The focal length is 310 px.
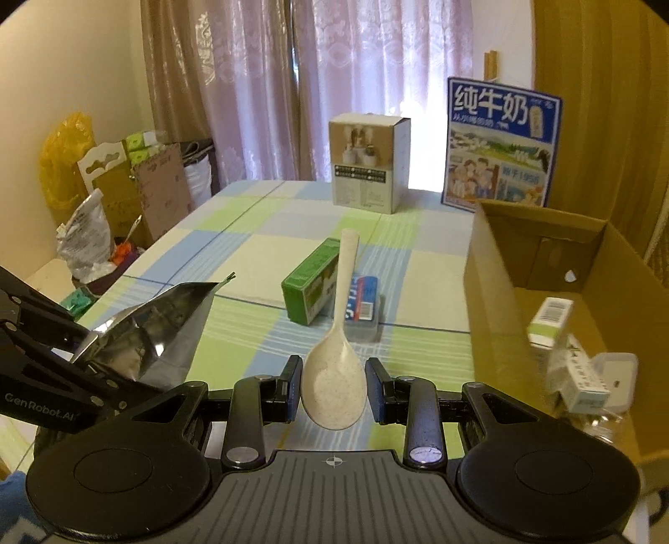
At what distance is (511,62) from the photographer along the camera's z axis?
0.577 metres

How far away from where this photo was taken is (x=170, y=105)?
4.989 ft

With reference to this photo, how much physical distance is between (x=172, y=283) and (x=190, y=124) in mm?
1608

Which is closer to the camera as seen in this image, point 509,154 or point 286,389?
point 286,389

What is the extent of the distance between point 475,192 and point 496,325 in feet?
1.432

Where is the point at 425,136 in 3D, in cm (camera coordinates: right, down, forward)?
(44.4, -73.2, 132.2)

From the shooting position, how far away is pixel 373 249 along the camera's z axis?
0.511 meters

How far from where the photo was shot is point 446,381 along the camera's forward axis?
30.5 centimetres

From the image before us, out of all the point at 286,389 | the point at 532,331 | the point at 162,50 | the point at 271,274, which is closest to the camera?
the point at 286,389

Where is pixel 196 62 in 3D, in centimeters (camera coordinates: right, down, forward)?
(-76.5, -127.5, 129.7)

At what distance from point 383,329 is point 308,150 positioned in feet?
4.428

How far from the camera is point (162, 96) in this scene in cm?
146.9

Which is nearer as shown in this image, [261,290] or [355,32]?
[261,290]

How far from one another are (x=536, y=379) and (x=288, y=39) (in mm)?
1631

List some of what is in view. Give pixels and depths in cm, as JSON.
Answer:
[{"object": "blue milk carton", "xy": [502, 147], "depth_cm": 48.6}, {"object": "pale speckled spoon", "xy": [335, 377], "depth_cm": 14.4}, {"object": "open cardboard box", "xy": [494, 293], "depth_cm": 25.4}, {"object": "beige carton", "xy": [368, 163], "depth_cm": 56.2}, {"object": "green box", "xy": [312, 285], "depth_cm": 36.7}]

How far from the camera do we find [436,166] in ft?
4.562

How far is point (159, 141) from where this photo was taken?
1252mm

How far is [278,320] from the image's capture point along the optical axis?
1.294 feet
